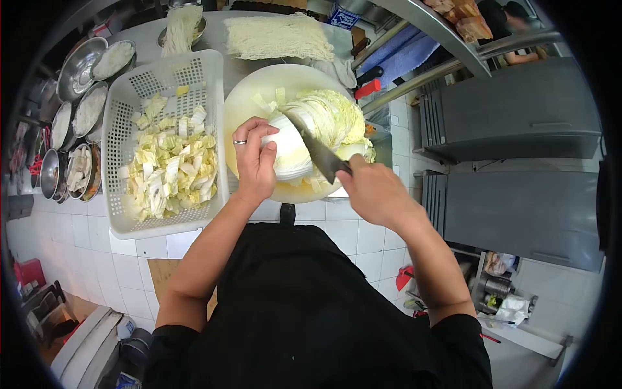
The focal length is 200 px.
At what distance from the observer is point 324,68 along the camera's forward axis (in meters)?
0.507

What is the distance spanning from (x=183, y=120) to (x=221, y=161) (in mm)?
209

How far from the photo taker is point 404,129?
1.582 m

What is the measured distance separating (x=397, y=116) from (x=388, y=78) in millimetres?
1300

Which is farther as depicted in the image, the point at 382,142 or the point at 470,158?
the point at 470,158

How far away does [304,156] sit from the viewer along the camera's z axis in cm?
34.5

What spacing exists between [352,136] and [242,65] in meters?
0.393

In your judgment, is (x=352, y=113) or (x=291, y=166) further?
(x=352, y=113)

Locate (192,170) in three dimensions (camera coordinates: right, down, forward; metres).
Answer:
(-0.268, -0.082, 0.402)

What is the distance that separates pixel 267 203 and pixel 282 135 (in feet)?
3.147

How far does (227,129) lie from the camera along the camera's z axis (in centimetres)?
39.3

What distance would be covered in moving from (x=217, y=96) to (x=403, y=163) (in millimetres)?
1638

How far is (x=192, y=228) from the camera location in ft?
1.217

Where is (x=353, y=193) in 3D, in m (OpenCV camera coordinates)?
(0.066, -0.018, 0.285)

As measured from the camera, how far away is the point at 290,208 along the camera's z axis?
1319 millimetres

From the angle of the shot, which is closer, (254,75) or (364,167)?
(364,167)

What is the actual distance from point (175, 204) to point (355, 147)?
1.535 ft

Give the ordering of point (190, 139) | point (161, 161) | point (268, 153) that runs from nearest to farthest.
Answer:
point (268, 153)
point (161, 161)
point (190, 139)

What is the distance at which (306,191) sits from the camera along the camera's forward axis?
460 millimetres

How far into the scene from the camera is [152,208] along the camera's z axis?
364 millimetres

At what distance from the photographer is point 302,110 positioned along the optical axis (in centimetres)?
35.1

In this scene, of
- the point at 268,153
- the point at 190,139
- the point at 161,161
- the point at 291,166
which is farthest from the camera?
the point at 190,139

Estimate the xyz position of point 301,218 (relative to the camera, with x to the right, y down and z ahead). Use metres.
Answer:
(-0.040, 0.090, 1.365)
